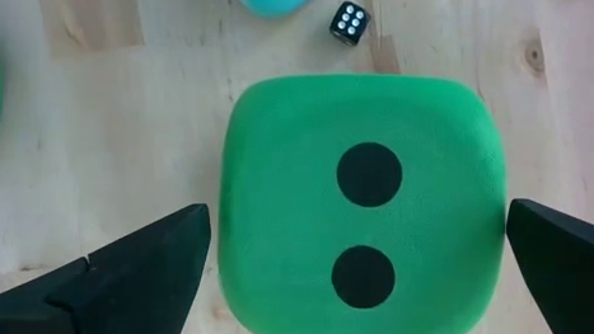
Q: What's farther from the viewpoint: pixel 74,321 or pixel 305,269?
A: pixel 305,269
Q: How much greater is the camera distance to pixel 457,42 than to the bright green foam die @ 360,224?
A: 6.9 cm
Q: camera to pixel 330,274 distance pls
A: 10.9 cm
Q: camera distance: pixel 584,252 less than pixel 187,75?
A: yes
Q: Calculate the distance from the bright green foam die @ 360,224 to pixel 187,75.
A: 11.8 cm
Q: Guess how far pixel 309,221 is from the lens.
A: 10.9 cm
